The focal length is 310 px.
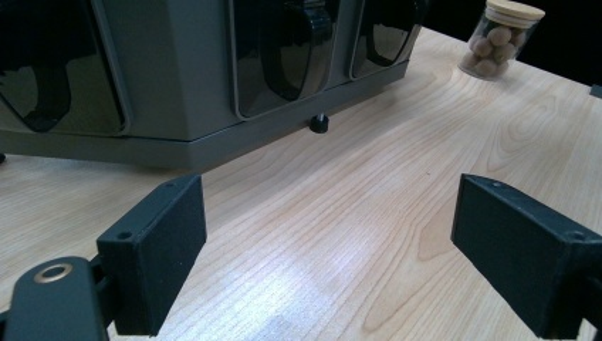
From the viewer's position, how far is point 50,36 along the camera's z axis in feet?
0.387

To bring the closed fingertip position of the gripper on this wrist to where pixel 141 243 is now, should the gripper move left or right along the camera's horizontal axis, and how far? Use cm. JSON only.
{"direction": "left", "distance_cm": 4.3}

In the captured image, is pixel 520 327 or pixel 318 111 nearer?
pixel 520 327

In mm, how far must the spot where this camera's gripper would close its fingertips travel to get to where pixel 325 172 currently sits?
100

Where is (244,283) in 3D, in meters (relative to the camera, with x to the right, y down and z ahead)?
(-0.027, 0.053, 0.145)

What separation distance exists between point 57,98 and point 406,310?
0.606 ft

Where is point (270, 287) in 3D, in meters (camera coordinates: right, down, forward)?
(-0.015, 0.055, 0.145)

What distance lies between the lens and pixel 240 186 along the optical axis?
0.192 m

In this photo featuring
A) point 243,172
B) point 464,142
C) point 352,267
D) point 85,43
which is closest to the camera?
point 85,43

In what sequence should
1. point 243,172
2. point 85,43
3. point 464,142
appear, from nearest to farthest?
point 85,43
point 243,172
point 464,142

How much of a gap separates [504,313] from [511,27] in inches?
13.23

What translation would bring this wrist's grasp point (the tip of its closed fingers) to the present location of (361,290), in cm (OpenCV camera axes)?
(2.0, 5.1, 3.6)

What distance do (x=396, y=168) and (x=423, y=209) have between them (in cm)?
4.1

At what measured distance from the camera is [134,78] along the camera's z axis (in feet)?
0.456

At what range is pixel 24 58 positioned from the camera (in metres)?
0.119

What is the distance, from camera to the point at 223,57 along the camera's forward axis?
0.150 metres

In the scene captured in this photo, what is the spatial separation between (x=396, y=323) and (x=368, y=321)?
1.3cm

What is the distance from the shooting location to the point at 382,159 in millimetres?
234

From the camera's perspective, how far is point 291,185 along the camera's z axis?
19.9cm

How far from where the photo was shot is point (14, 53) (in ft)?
0.384

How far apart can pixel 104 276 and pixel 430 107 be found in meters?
0.313

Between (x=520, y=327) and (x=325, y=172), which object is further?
(x=325, y=172)

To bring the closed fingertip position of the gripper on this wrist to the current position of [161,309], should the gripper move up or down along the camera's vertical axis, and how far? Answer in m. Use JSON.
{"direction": "down", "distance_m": 0.026}

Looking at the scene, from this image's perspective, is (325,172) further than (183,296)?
Yes

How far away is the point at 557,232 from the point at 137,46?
154 mm

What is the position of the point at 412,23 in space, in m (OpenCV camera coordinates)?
(0.090, -0.120, 0.249)

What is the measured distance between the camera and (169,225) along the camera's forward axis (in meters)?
0.076
